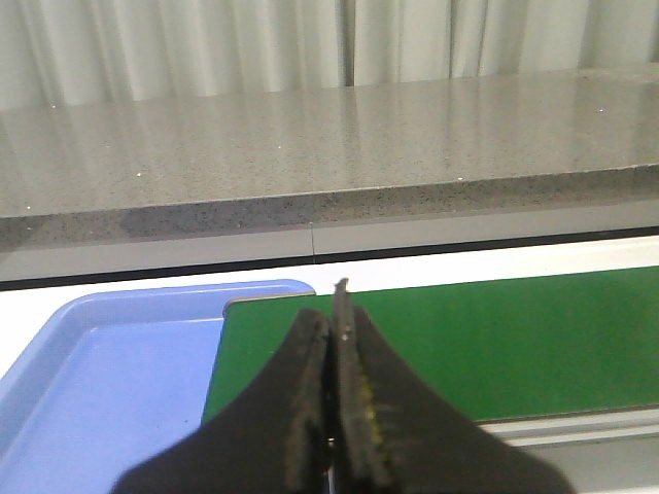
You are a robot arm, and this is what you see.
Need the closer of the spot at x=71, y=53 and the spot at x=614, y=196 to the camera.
the spot at x=614, y=196
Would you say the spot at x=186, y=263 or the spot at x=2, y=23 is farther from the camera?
the spot at x=2, y=23
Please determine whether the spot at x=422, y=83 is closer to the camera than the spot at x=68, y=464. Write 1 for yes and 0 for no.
0
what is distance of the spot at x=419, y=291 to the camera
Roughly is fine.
approx. 43 cm
